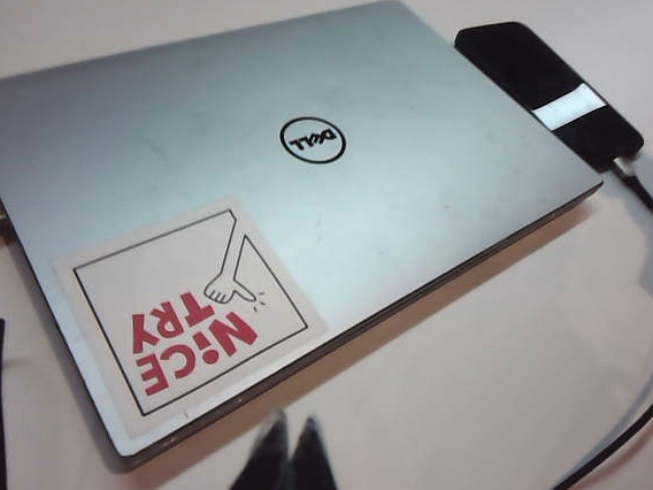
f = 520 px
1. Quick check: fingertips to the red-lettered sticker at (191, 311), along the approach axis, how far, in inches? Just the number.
4.7
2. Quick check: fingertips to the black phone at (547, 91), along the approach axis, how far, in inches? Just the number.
13.9
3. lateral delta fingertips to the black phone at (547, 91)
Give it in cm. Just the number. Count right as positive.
16.7
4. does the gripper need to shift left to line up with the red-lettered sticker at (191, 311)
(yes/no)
yes
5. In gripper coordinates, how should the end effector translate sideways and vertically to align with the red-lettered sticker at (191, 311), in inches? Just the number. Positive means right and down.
[-2.4, 2.5]
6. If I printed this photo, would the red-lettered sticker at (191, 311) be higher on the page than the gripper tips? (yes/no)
yes
